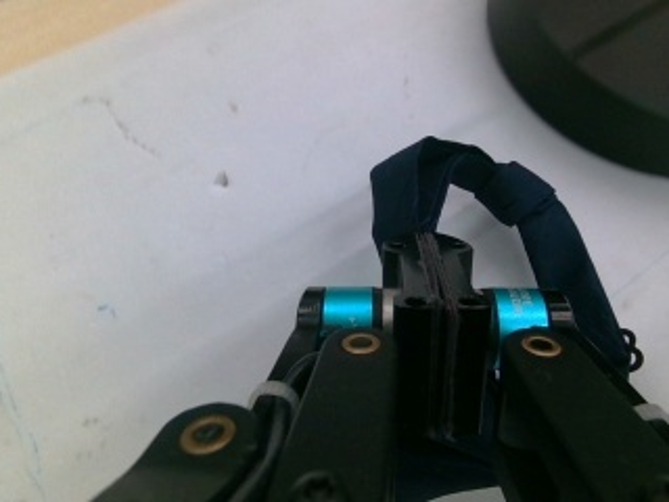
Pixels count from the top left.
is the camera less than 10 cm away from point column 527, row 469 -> yes
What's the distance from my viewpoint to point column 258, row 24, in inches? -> Roughly 7.9 in from the viewpoint.
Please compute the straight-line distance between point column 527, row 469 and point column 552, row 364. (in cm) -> Close to 1.7 cm.
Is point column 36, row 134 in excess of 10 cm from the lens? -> yes
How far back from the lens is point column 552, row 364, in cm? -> I'd estimate 6.5 cm.
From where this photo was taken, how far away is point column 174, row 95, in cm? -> Estimated at 19.0 cm.
